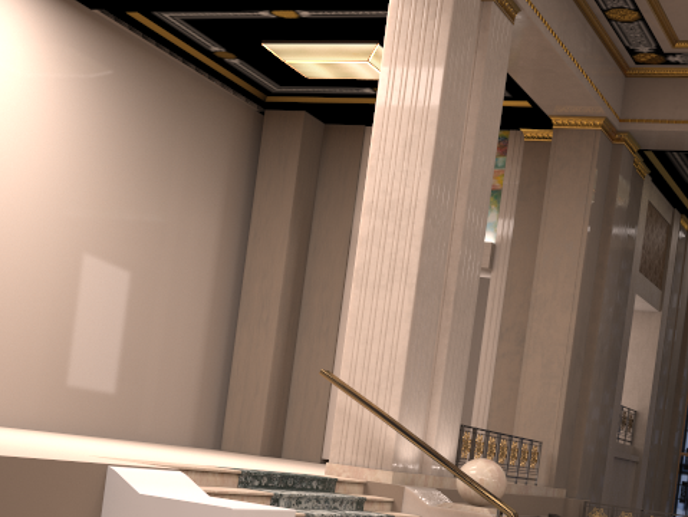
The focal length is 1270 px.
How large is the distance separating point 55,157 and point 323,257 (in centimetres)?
528

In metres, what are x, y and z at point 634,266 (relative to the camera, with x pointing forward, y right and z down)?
(20.56, 4.71, 0.11)

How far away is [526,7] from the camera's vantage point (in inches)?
576

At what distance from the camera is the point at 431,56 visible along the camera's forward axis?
13.0 meters

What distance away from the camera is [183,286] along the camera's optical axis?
19.1 metres

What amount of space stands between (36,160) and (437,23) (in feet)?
18.8

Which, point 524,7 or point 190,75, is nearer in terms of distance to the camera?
point 524,7

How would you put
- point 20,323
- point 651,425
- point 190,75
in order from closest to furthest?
1. point 20,323
2. point 190,75
3. point 651,425

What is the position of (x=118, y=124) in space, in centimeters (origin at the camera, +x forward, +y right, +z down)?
(1762, -298, -173)

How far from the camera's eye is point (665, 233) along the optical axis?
895 inches

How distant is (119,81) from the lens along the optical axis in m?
17.6

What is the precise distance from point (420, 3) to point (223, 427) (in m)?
9.17

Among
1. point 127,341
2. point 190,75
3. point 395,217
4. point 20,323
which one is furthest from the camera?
point 190,75

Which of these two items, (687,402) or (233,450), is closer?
(233,450)

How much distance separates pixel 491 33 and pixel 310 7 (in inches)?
102

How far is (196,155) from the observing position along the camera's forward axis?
63.3 ft

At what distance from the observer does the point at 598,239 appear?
18.5 metres

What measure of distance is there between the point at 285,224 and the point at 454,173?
7045mm

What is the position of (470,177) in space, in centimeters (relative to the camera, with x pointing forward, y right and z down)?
(1374, 135, -85)

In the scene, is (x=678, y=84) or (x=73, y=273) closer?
(x=73, y=273)

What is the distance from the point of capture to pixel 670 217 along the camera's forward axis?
74.9 ft

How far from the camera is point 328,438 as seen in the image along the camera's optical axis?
19.9m

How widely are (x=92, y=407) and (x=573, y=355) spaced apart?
6.70m
